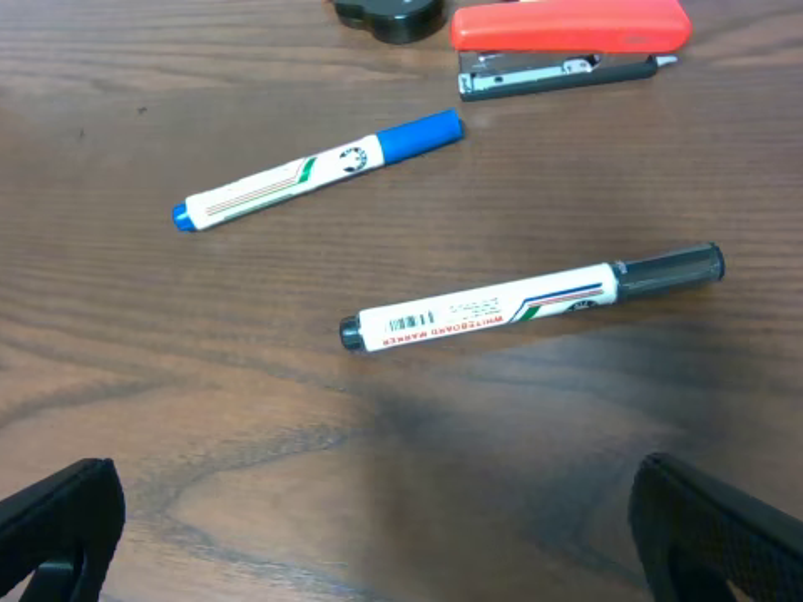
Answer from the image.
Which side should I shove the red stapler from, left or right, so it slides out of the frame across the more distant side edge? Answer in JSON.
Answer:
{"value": "right"}
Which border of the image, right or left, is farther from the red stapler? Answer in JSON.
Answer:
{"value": "left"}
